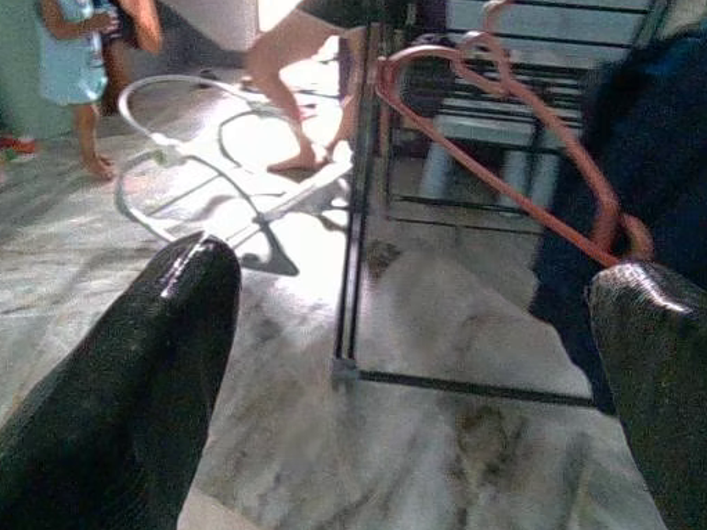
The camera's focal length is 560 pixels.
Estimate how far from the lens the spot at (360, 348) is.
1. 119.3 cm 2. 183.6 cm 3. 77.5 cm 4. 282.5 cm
1
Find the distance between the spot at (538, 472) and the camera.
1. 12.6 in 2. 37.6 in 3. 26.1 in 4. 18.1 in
2
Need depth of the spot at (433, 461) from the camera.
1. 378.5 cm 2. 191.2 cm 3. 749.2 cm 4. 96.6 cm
4
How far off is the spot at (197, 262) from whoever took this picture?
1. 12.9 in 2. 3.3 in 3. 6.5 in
2
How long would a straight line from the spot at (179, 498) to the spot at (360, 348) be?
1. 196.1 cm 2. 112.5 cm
2
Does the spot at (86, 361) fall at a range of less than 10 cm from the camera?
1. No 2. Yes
2
